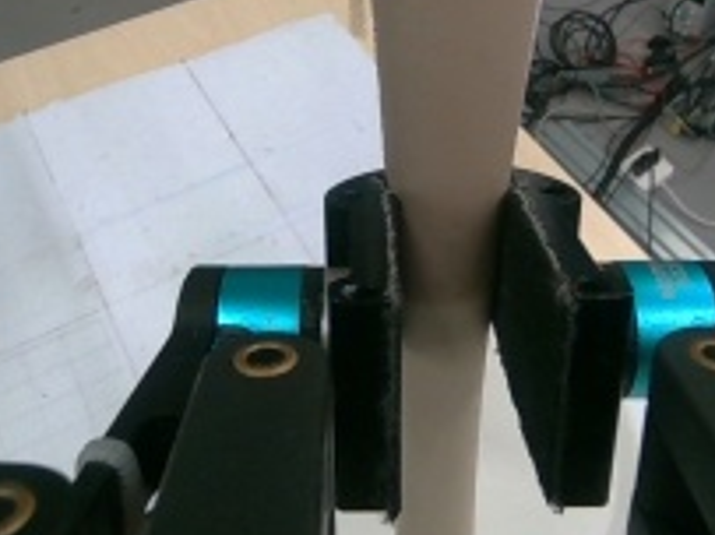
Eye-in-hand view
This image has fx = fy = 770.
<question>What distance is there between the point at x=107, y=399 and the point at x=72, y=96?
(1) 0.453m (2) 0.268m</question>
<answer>(2) 0.268m</answer>
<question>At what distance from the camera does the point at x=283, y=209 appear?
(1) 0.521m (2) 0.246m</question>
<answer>(1) 0.521m</answer>
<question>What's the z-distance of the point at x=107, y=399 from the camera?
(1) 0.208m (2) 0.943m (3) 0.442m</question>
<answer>(3) 0.442m</answer>
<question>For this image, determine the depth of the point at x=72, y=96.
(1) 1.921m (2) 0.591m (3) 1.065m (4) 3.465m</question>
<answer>(2) 0.591m</answer>
